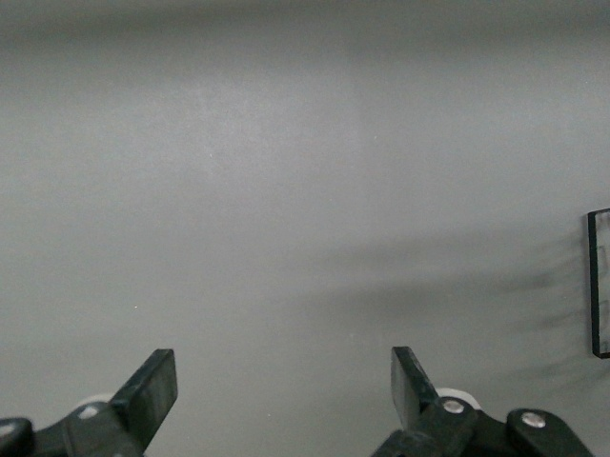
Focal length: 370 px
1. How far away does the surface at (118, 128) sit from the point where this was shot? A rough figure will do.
51 centimetres from the camera.
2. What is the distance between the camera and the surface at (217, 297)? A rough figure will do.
The camera is 55 centimetres from the surface at (217, 297).
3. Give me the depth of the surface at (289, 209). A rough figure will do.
It's 53 centimetres away.
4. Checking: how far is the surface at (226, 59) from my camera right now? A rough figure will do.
It's 50 centimetres away.
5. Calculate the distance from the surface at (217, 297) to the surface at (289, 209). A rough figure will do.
It's about 17 centimetres.
